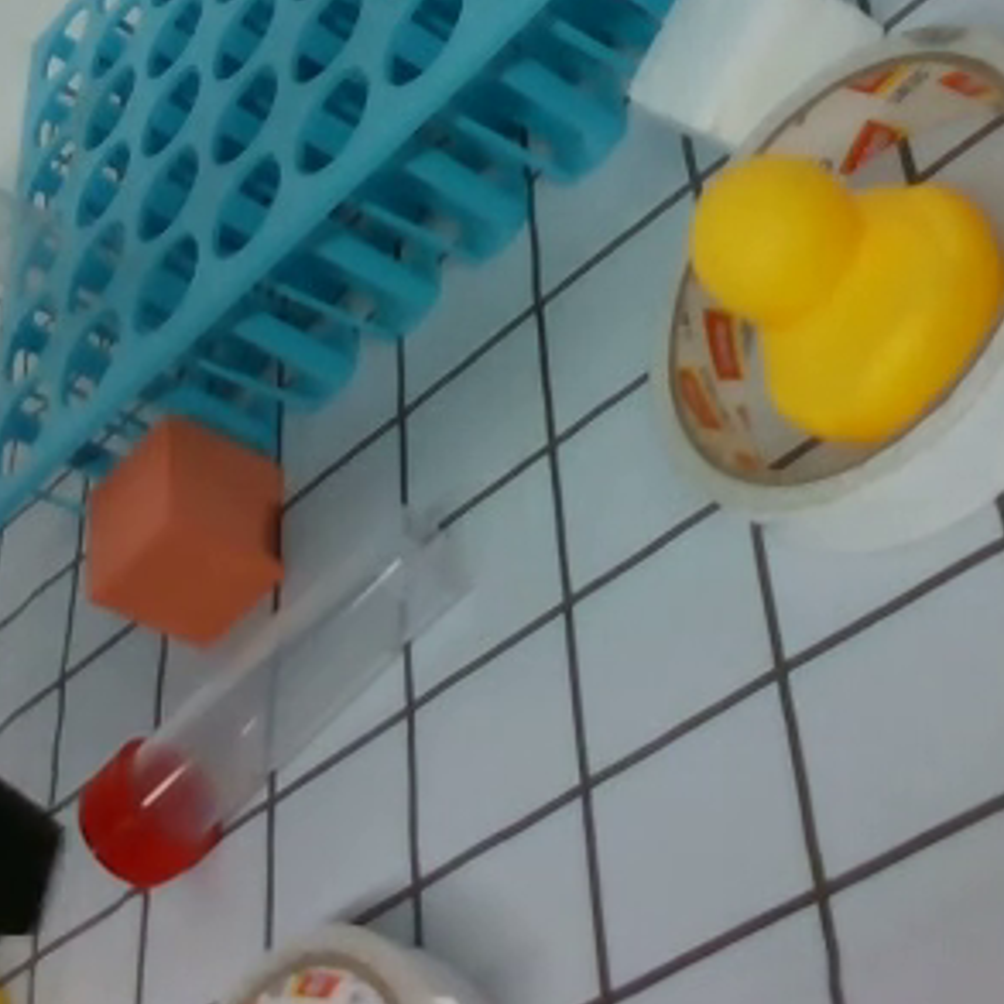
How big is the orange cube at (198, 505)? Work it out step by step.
True size ≈ 4.7 cm
Endpoints: (146, 625), (228, 440)
Size in the image = √((228 - 146)² + (625 - 440)²) = 202 px
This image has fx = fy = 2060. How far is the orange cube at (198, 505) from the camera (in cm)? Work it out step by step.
Distance = focal length × true size / size in the image = 2060 × 4.7 / 202 = 47.9 cm
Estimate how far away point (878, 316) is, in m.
0.324
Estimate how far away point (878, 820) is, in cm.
31.1
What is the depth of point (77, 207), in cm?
55.6
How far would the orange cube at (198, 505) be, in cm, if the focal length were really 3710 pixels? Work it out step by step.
Distance = focal length × true size / size in the image = 3710 × 4.7 / 202 = 86.3 cm
